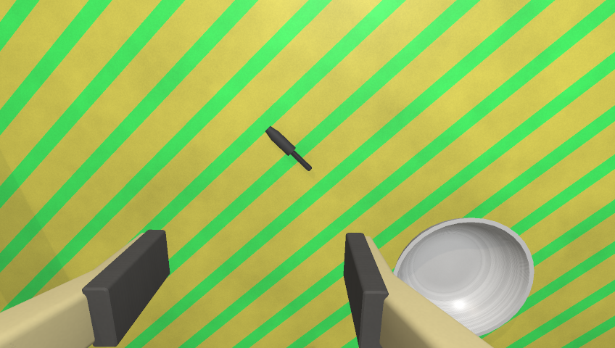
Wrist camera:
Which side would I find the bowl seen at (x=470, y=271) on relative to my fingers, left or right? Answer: right
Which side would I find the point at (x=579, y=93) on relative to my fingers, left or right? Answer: right
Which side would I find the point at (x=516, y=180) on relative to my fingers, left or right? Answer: right
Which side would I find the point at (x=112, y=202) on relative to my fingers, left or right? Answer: left
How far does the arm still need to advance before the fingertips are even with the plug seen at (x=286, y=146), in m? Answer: about 0.10 metres
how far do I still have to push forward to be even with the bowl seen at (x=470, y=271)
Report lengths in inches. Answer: about 4 inches
